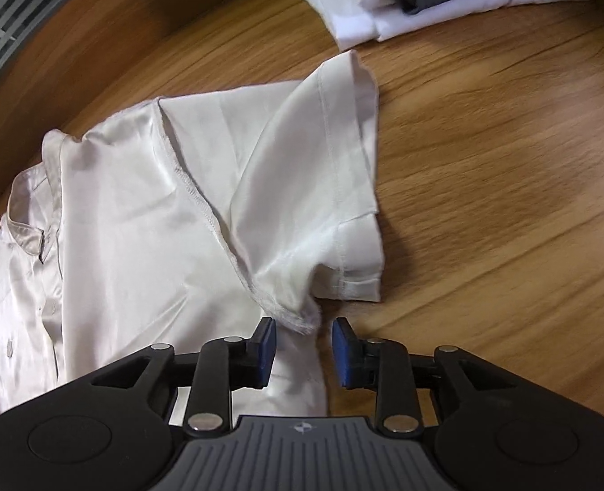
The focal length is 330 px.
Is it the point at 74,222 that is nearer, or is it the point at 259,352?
the point at 259,352

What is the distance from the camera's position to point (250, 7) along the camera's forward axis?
29.1 centimetres

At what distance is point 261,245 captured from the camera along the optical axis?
197 mm

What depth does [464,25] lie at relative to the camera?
0.20 m

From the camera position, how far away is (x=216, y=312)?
19.9cm

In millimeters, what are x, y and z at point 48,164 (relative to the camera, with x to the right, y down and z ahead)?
(-281, -90, 284)

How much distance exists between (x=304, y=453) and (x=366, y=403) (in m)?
0.12

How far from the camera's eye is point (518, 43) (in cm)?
18.6

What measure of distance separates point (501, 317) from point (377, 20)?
0.22m

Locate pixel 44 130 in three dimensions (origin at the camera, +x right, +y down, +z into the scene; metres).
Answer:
(-0.355, -0.158, 0.339)

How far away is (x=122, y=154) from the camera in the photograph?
0.27 metres

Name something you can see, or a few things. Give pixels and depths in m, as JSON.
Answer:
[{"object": "wooden table", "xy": [515, 213], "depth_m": 0.163}]

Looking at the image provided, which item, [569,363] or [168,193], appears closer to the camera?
[569,363]

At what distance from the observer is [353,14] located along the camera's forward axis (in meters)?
0.21

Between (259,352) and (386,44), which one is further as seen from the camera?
(386,44)

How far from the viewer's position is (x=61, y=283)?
0.26 meters

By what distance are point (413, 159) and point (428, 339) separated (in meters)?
0.11

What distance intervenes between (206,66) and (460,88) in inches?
8.99
